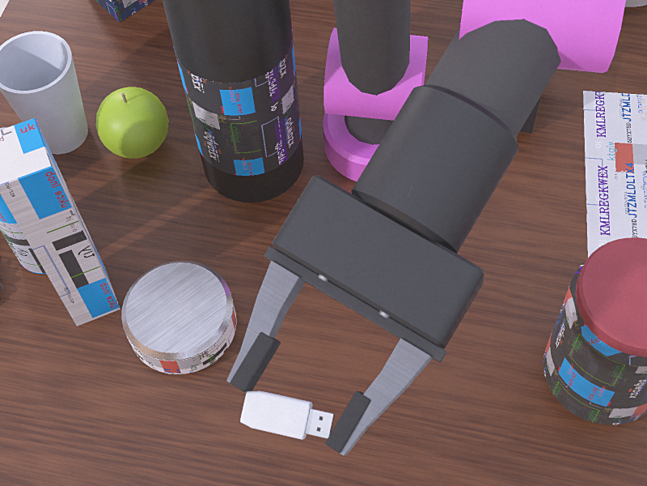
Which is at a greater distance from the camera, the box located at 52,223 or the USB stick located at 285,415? The box.
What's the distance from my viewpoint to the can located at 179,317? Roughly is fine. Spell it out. Seventy-three centimetres.
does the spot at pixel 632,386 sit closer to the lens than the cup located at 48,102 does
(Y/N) Y.
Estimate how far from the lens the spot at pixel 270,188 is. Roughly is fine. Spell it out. Eighty-one centimetres.
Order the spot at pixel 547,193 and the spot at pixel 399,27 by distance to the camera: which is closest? The spot at pixel 399,27.
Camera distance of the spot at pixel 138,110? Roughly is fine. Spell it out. Eighty-one centimetres.
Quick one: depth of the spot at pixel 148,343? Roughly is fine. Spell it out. Seventy-two centimetres.
